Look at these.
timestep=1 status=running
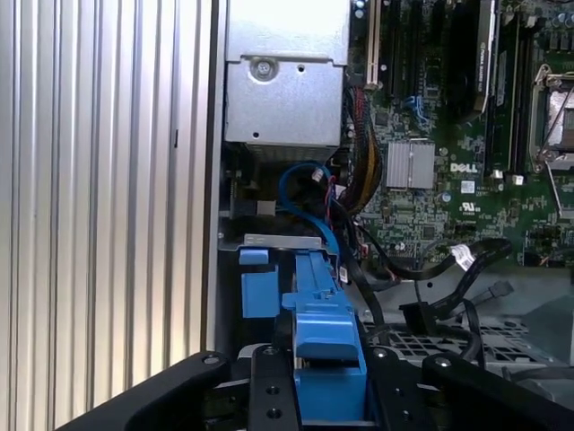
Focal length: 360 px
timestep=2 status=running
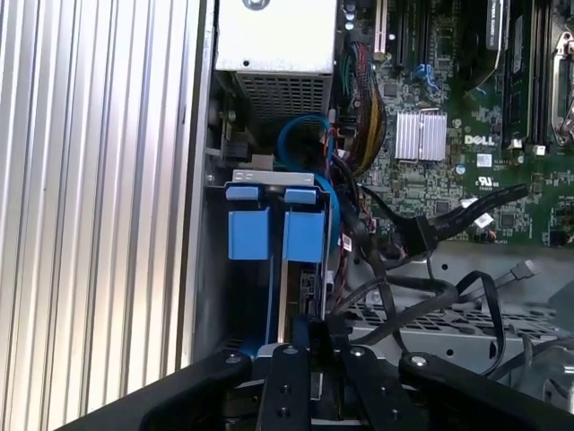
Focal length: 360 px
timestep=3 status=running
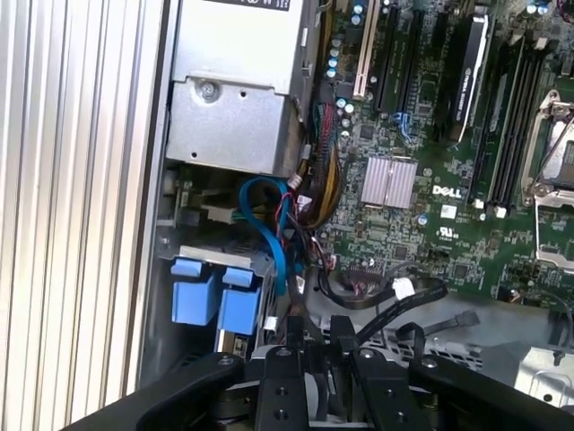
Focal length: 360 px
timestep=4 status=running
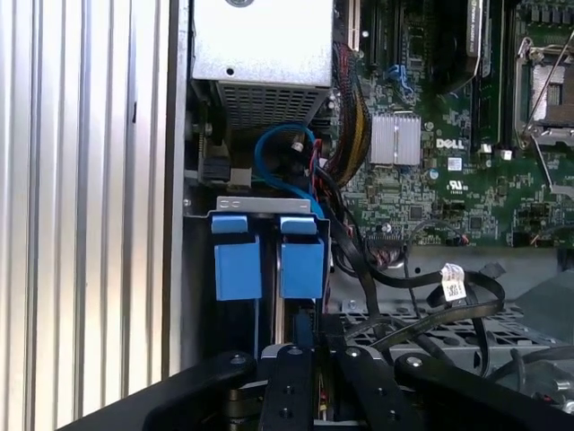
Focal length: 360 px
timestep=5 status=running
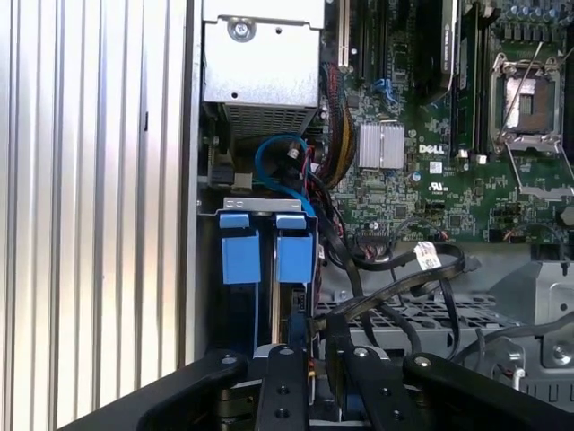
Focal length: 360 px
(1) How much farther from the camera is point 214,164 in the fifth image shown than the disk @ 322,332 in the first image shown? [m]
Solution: 0.107
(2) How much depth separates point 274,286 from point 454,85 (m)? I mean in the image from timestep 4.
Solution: 0.090
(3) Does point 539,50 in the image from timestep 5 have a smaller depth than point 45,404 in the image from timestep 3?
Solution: yes
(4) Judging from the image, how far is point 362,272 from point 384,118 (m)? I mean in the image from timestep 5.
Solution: 0.153
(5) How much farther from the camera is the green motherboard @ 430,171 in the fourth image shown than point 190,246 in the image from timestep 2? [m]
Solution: 0.129
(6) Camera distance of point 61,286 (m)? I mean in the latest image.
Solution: 0.338
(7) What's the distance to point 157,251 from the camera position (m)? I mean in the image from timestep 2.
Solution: 0.354
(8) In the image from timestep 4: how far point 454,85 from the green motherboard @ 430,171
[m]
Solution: 0.073
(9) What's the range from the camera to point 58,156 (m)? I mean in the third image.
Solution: 0.383
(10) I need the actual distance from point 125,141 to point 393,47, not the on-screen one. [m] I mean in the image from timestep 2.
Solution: 0.275
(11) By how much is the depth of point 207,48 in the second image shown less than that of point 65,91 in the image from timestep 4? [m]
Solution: 0.121
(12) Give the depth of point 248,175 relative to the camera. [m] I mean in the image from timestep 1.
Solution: 0.233
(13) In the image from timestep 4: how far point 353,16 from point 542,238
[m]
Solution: 0.261
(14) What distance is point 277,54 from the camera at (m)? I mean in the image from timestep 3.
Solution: 0.186
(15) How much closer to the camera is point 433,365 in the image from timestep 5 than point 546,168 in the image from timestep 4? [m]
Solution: 0.221
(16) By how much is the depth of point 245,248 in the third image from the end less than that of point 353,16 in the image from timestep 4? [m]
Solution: 0.059
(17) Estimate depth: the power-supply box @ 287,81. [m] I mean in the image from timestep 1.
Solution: 0.190
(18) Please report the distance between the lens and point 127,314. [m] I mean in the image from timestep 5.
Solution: 0.346
